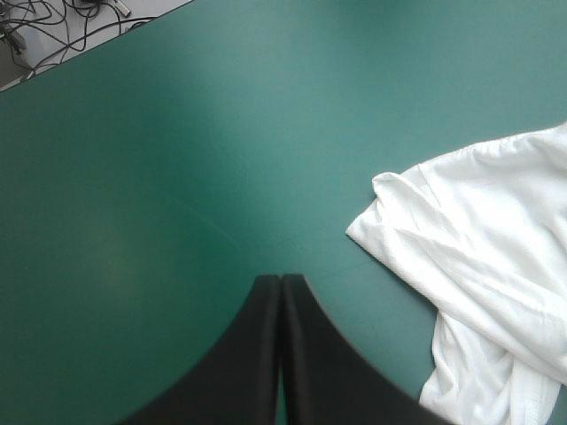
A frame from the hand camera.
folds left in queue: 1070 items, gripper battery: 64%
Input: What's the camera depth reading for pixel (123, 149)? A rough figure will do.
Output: 0.46 metres
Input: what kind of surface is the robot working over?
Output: It's a smooth, plain dark green tabletop or mat.
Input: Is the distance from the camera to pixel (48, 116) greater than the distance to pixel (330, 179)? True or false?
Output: True
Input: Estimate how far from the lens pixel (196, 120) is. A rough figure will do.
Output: 0.46 metres
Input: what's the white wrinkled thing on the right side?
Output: a piece of white cloth
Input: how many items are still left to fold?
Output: There are 1070 items left to fold.
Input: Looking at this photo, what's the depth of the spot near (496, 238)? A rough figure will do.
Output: 0.35 metres
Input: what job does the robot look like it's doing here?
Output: handling or folding fabric
